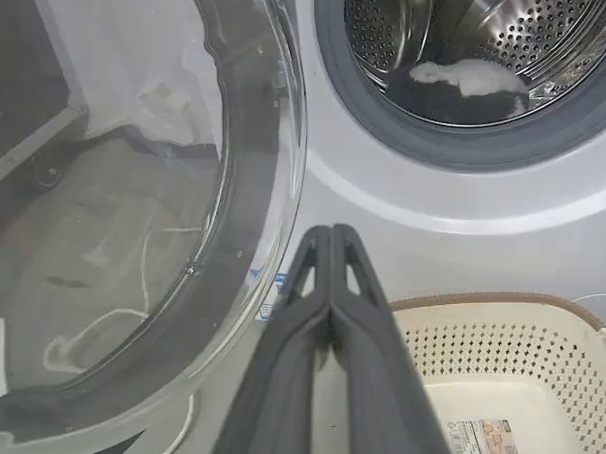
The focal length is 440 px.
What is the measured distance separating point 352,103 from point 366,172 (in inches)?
3.47

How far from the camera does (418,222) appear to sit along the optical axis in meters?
0.533

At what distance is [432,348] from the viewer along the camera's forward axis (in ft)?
1.952

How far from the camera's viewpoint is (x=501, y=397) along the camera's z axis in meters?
0.590

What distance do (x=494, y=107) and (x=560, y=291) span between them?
255mm

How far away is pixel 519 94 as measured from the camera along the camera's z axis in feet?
1.816

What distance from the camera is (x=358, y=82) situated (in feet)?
1.480

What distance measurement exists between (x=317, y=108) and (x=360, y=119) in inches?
1.98

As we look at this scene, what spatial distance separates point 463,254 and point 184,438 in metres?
0.446

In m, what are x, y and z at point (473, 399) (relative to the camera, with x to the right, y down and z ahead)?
(0.233, 0.238, 0.593)

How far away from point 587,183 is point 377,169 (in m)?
0.235

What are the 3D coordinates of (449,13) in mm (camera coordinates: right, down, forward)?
(249, -365, 720)

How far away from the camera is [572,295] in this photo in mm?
549

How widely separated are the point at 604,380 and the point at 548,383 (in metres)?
0.103

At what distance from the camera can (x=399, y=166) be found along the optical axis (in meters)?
0.506

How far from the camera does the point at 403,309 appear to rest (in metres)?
0.553

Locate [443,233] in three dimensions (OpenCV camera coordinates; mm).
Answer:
(172, 9, 529)

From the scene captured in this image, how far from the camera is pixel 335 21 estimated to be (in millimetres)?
417
